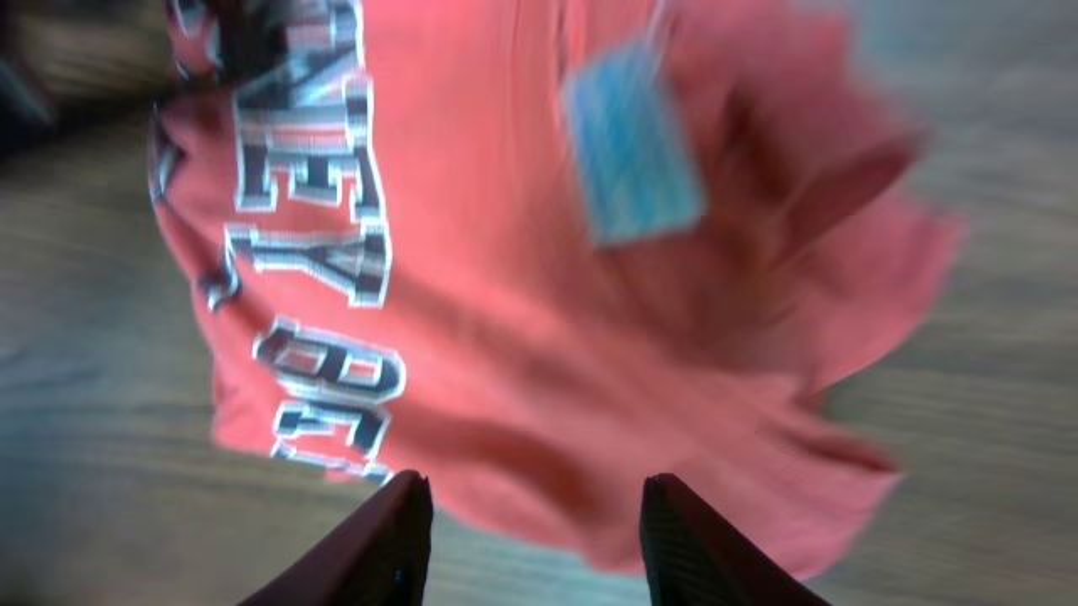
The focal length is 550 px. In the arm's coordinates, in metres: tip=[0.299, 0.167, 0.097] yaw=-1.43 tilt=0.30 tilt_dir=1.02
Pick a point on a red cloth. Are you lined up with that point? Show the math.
Red cloth: pixel (612, 325)
Spot straight below the gripper: (599, 343)
Offset right in the image ≈ 0.004 m
Offset up in the image ≈ 0.006 m
Image right, in the arm's axes = (cos(yaw), sin(yaw)) = (cos(-1.43), sin(-1.43)) = (0.140, -0.990)
Image up, in the arm's axes = (-sin(yaw), cos(yaw)) = (0.990, 0.140)
Move = offset right × image right + offset up × image up = 0.004 × (0.140, -0.990) + 0.006 × (0.990, 0.140) = (0.006, -0.003) m
Target = tip + move = (0.299, 0.167) + (0.006, -0.003) = (0.305, 0.164) m
Length of the move = √(0.006² + (-0.003)²) = 0.007 m
Lined up (within 0.02 m)? 0.007 < 0.02, so yes
